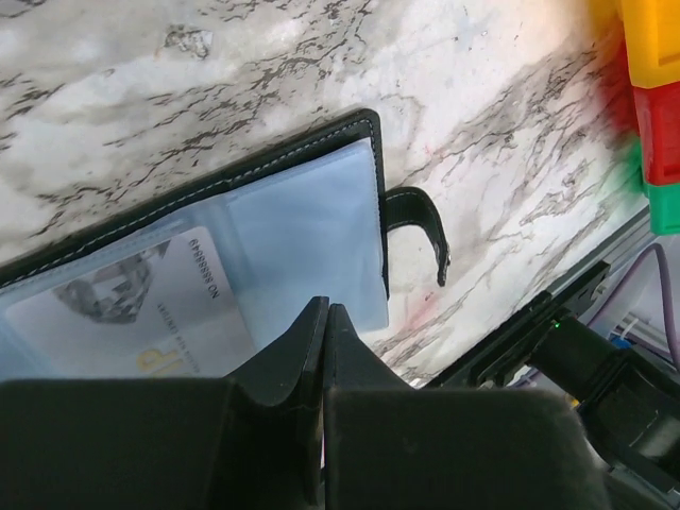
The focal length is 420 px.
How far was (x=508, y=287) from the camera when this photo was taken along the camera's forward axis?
0.32m

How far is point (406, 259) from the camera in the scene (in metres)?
0.21

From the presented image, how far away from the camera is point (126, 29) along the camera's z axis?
0.09 metres

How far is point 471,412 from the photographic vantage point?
0.03m

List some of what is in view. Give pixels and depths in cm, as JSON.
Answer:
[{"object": "pale blue-grey credit card", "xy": [129, 308], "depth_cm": 12.1}]

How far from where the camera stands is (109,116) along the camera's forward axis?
101 mm

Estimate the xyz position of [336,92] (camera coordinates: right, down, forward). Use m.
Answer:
(-0.002, -0.055, 0.136)

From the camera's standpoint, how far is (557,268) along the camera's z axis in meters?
0.36

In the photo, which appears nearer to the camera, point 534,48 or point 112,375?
point 112,375

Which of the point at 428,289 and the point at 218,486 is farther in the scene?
the point at 428,289

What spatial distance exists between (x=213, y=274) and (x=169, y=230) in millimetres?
22

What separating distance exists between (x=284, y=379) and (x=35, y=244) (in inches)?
3.11

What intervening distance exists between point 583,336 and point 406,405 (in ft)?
1.36

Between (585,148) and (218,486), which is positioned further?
(585,148)

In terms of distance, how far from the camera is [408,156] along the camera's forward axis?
17.3 cm

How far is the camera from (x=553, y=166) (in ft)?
0.83

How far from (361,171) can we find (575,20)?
0.14 meters

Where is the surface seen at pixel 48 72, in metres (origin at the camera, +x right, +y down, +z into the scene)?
(-0.064, -0.041, 0.090)
